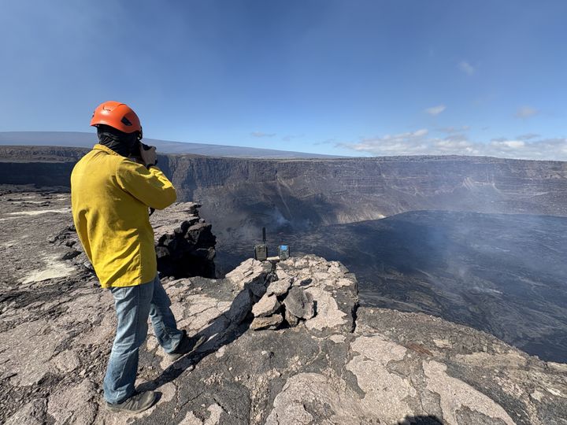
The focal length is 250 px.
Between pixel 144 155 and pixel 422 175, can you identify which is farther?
pixel 422 175

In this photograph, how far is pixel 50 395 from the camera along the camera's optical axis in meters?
2.13

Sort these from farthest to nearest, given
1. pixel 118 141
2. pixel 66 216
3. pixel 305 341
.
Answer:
pixel 66 216 > pixel 305 341 > pixel 118 141

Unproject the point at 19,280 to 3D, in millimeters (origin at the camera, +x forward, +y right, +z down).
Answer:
(4410, -4748, 1224)

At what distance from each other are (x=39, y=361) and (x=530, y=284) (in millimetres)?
42998

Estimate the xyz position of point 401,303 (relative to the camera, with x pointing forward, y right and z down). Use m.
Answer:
(23.78, 11.41, 8.81)

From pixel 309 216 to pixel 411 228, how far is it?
22.4m

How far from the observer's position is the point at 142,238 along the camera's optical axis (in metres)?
1.83

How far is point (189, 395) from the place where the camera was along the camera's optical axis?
2115 mm

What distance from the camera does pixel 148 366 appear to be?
242cm

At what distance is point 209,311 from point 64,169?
3871 cm

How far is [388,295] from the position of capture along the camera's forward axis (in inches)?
1005

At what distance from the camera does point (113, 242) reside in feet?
5.67

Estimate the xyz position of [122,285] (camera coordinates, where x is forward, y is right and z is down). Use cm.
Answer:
(175, -115, 52)

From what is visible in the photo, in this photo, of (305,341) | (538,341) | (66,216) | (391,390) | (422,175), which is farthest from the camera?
(422,175)

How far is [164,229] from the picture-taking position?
9.86 metres

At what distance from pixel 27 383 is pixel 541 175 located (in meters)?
101

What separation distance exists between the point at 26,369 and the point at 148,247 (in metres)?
2.04

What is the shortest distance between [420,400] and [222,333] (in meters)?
2.07

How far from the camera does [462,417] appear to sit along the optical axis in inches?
73.5

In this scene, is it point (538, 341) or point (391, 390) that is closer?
point (391, 390)

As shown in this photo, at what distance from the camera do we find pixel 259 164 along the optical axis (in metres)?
56.9

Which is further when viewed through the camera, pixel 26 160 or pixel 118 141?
pixel 26 160
